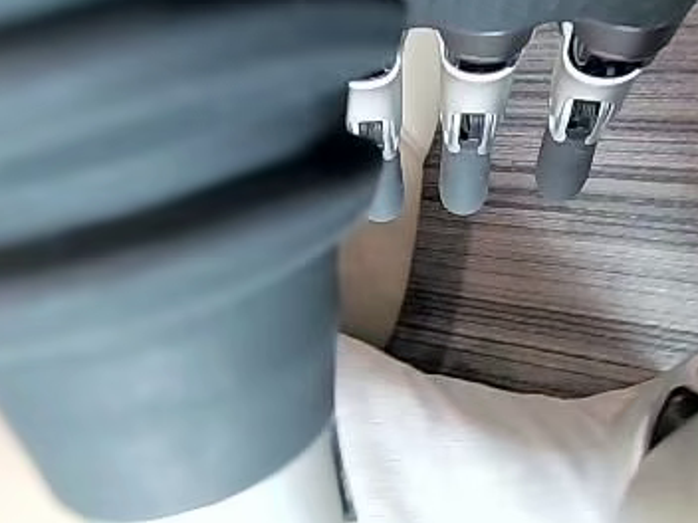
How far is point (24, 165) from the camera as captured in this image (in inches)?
1.92

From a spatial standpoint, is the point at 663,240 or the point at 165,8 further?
the point at 663,240

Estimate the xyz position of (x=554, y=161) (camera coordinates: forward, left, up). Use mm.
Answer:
(163, -58, 28)

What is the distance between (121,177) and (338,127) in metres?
0.023

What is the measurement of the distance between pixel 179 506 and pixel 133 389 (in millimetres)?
14

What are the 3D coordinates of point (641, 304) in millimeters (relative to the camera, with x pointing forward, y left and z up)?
(522, -267, -39)

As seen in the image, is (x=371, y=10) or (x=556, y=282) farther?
(x=556, y=282)

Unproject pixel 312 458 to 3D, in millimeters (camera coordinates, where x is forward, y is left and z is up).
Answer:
(70, 4, -22)

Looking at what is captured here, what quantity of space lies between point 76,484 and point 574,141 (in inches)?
5.32

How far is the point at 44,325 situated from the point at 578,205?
566mm

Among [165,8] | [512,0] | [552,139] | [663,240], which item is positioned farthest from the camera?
[663,240]

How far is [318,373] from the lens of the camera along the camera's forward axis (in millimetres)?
69

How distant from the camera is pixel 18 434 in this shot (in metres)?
0.066

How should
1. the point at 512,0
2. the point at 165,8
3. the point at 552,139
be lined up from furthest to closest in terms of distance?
the point at 552,139
the point at 512,0
the point at 165,8

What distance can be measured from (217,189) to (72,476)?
0.033 m

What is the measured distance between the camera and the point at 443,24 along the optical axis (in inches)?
3.37

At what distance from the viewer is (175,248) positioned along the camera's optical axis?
0.053 m

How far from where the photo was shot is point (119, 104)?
1.87 inches

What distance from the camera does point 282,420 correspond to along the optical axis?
65 mm

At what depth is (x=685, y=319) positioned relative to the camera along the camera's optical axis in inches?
19.88

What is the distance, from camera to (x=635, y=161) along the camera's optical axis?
0.539 m

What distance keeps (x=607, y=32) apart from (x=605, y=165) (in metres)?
0.494

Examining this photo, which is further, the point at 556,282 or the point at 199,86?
the point at 556,282
